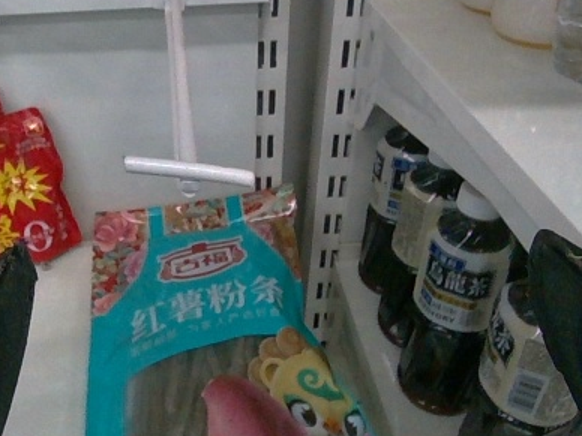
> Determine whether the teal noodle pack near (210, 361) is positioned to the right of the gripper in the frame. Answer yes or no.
no
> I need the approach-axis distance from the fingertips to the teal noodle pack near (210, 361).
210 mm from the fingertips.
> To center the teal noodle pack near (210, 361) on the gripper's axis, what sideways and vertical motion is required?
The gripper should go 16 mm to the left and 285 mm down.
